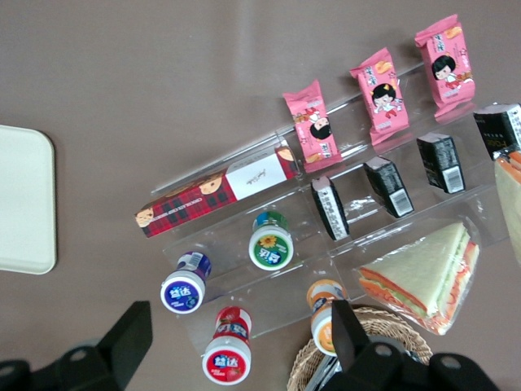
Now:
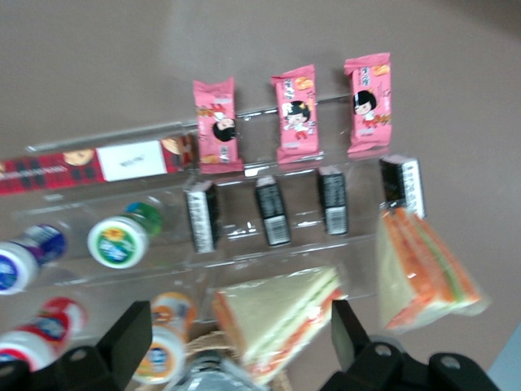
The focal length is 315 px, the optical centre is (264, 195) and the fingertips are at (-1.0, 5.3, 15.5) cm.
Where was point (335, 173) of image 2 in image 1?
[443, 137]
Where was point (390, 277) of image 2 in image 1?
out of view
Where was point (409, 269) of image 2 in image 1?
out of view
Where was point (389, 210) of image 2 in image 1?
[503, 157]
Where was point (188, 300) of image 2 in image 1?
[337, 283]
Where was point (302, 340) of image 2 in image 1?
[460, 291]
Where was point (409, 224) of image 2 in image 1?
out of view
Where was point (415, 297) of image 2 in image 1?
out of view
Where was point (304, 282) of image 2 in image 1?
[444, 240]
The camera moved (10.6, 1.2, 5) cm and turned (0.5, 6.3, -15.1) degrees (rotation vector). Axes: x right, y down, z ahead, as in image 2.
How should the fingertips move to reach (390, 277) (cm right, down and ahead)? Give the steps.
In image 1: out of view, so can't triangulate
Estimated depth ≈ 31.3 cm
Right of the camera = (x − centre x) × depth / focal length = (390 − 264) × 31.3 / 315 = 12.5 cm
Down from the camera = (y − centre y) × depth / focal length = (277 − 195) × 31.3 / 315 = 8.1 cm
From the fingertips = (right, down, depth) − fingertips = (12.5, 8.1, 31.3) − (-1.0, 5.3, 15.5) = (13.5, 2.8, 15.8) cm
Would the fingertips close on that exact spot? no
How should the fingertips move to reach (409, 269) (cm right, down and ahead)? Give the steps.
In image 1: out of view, so can't triangulate
Estimated depth ≈ 28.4 cm
Right of the camera ≈ 13.3 cm
Down from the camera ≈ 6.7 cm
From the fingertips = (right, down, depth) − fingertips = (13.3, 6.7, 28.4) − (-1.0, 5.3, 15.5) = (14.3, 1.4, 12.9) cm
Would the fingertips close on that exact spot? no
